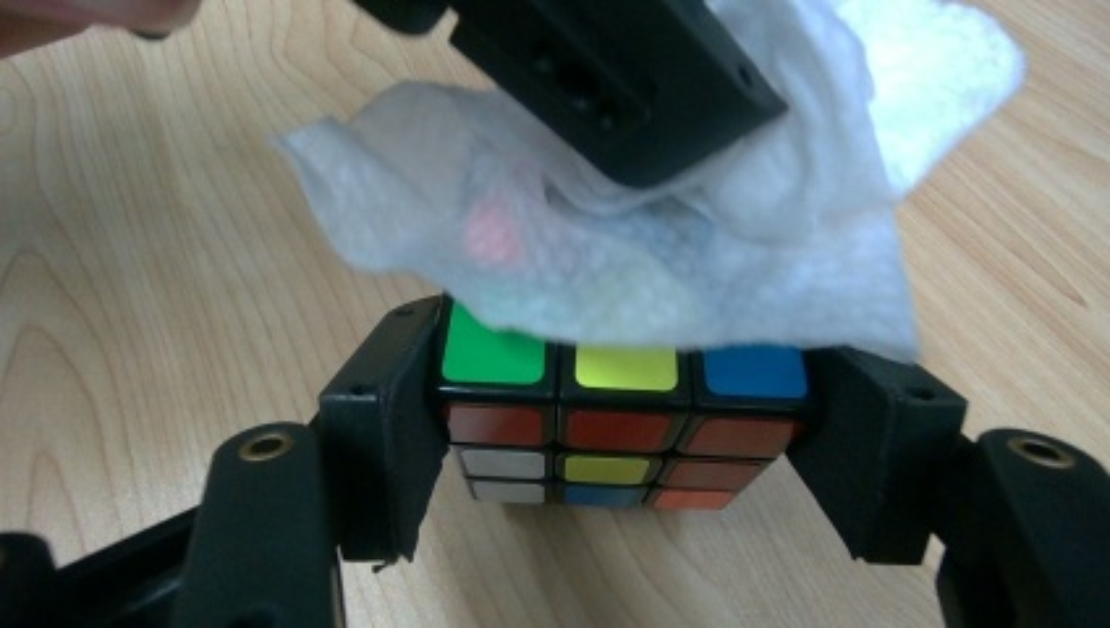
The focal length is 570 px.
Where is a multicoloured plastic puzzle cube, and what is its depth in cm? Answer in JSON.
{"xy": [616, 425], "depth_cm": 8.0}
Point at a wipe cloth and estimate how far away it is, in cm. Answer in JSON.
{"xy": [734, 247], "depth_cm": 8.9}
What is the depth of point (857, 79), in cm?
6.9
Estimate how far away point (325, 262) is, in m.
0.170
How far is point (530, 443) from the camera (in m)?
0.086
